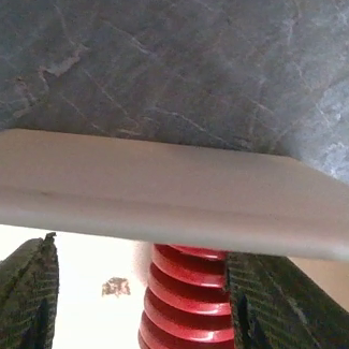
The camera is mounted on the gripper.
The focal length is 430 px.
> how far ahead along the gripper direction is the large spring seen at (190, 320)
(in cm)
0.5cm
> Is the cream tray seen at (111, 191) inside 1.9cm of the manipulator's finger tips?
No
> Estimate the sideways and vertical offset of the large spring seen at (190, 320) from the gripper's line of sight. (in cm)
1.6cm to the right; 2.4cm down
